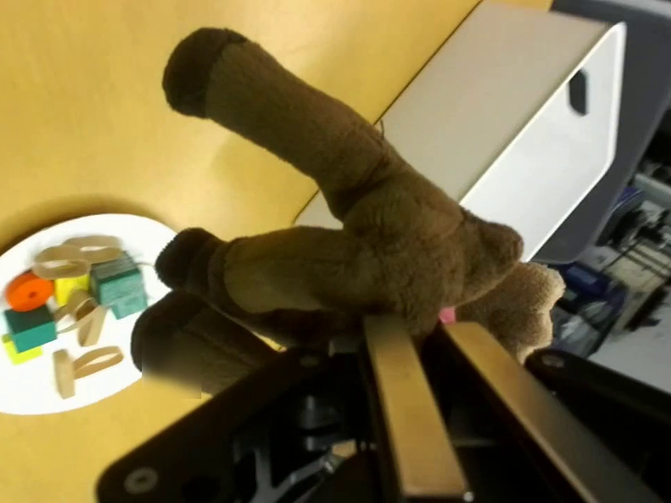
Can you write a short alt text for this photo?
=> A robot gripper holds a brown plush toy above a wooden table with a white bin and a plate of small colorful pieces.
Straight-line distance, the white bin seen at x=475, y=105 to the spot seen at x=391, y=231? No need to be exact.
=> 485 millimetres
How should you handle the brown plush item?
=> Grip it gently but securely, since it is soft and its limbs can flop around.
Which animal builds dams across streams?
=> The beaver
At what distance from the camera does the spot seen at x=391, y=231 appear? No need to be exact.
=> 134 millimetres
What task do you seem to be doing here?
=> Picking up a stuffed toy
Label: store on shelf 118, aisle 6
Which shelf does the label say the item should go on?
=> Shelf 118
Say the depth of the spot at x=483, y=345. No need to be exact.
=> 125 millimetres
